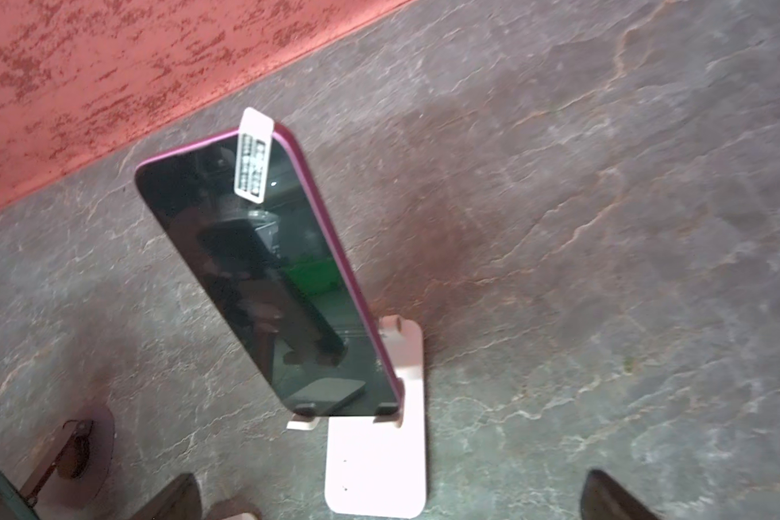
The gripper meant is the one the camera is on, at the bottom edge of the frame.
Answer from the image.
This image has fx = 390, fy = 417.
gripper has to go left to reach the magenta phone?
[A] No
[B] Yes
[B] Yes
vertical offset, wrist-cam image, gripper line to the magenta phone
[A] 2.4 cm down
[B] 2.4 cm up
[B] 2.4 cm up
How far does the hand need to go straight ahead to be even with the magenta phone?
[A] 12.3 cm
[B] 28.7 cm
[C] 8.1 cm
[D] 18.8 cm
[C] 8.1 cm
